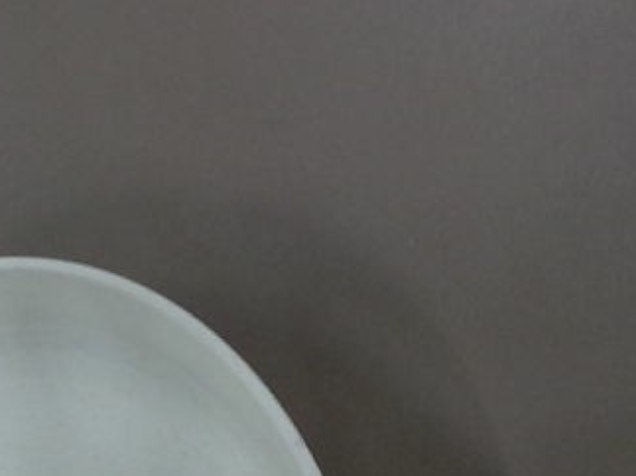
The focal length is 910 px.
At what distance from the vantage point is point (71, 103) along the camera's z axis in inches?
10.52

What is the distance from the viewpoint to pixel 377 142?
236mm

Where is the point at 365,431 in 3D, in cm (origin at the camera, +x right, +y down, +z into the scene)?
(1.1, 4.5, 21.6)

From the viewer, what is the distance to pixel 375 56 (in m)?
0.242

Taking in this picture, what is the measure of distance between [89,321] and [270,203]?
55mm

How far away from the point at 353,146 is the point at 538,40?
0.054m

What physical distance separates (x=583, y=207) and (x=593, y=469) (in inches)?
2.31

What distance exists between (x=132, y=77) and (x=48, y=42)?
0.034 m

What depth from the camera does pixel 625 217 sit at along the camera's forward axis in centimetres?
21.3

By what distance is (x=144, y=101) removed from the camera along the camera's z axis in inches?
10.24

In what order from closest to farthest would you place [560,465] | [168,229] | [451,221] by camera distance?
[560,465] < [451,221] < [168,229]

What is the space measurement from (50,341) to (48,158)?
5.9 cm

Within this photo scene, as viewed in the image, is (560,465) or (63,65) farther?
(63,65)

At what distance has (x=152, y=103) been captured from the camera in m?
0.259

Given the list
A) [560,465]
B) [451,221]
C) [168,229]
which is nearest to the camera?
[560,465]

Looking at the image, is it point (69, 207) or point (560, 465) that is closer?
point (560, 465)

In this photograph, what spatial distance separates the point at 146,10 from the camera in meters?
0.269

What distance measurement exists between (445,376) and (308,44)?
0.098 m

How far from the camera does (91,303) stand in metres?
0.223

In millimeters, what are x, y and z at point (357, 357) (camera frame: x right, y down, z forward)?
(9, 28, 221)

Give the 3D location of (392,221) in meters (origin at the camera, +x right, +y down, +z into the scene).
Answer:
(0.019, -0.004, 0.229)

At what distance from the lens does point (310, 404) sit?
22.2 cm
